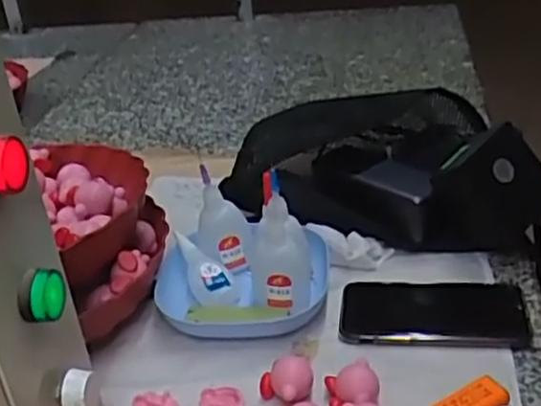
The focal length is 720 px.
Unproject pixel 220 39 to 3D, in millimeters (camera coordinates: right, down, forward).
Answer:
(-87, -284, 1252)

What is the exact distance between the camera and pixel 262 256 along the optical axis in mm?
550

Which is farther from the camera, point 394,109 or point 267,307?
point 394,109

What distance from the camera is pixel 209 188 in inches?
23.52

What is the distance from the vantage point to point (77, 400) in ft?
1.34

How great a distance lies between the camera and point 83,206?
57.1 centimetres

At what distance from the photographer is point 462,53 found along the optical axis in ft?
3.42

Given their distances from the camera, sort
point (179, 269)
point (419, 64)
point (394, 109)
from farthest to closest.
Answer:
point (419, 64) → point (394, 109) → point (179, 269)

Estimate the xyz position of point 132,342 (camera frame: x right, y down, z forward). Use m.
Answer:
(-0.106, 0.107, 0.555)

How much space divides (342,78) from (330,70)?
0.03 m

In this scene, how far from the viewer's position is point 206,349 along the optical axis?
0.54 meters

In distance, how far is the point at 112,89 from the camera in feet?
3.61

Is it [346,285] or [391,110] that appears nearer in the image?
[346,285]

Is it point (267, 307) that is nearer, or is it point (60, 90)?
point (267, 307)

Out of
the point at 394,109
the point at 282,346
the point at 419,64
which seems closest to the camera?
the point at 282,346

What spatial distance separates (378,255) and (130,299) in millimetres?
213

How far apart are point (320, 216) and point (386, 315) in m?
0.13

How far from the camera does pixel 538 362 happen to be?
0.50m

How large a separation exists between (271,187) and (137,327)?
153 mm

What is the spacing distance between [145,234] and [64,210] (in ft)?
0.24

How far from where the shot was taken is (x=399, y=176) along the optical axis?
64.3cm

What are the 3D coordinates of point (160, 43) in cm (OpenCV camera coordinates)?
(-19.7, -28.5, 128.9)

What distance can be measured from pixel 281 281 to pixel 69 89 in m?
0.69
